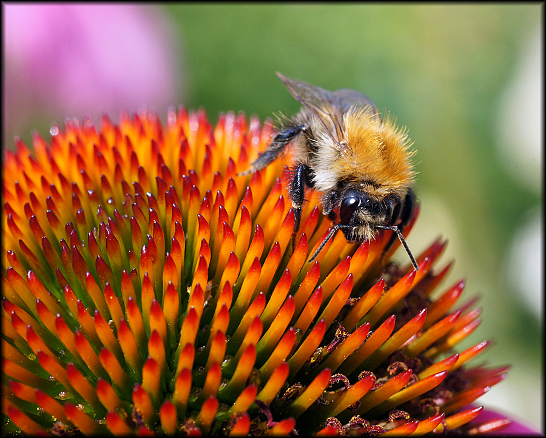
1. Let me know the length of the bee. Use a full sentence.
The longest side of the bee is approximately 1.3 cm.
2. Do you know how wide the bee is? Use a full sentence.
The bee is roughly 0.7 cm across.
